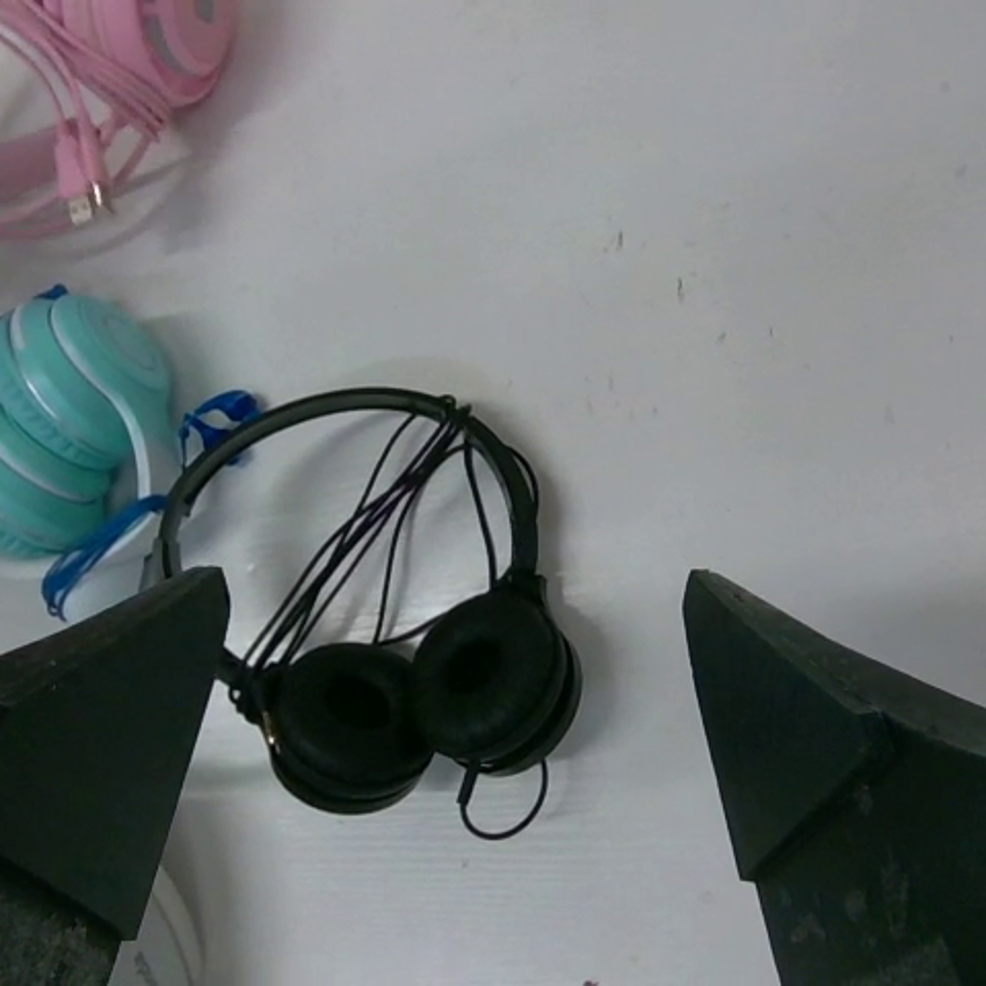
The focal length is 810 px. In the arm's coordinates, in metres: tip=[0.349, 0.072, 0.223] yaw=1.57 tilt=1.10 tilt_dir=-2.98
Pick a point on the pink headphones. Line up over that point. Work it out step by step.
Pink headphones: pixel (150, 56)
Spot straight below the gripper: (619, 625)
Offset right in the image ≈ -0.217 m
Offset up in the image ≈ 0.279 m
Image right, in the arm's axes = (cos(yaw), sin(yaw)) = (cos(1.57), sin(1.57)) = (0.001, 1.000)
Image up, in the arm's axes = (-sin(yaw), cos(yaw)) = (-1.000, 0.001)
Move = offset right * image right + offset up * image up = -0.217 * (0.001, 1.000) + 0.279 * (-1.000, 0.001) = (-0.279, -0.217) m
Target = tip + move = (0.349, 0.072) + (-0.279, -0.217) = (0.070, -0.145) m
Length of the move = sqrt((-0.279)^2 + (-0.217)^2) = 0.353 m
Lined up already (within 0.02 m)? 0.353 >= 0.02, so no
